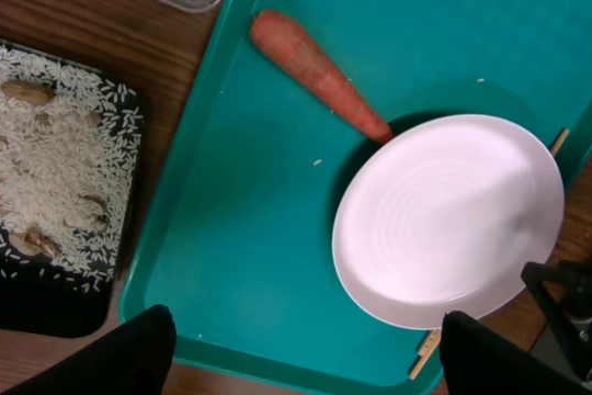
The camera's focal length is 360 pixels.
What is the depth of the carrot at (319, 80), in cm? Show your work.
Actual size ≈ 2.2 cm
Edge pixels: (310, 90), (335, 65)
Apparent size = √((335 − 310)² + (90 − 65)²) = 35 px
Depth = focal length × actual size / apparent size = 360 × 2.2 / 35 = 22.6 cm
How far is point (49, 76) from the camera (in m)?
0.228
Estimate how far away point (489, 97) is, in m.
0.276
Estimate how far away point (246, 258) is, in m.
0.291
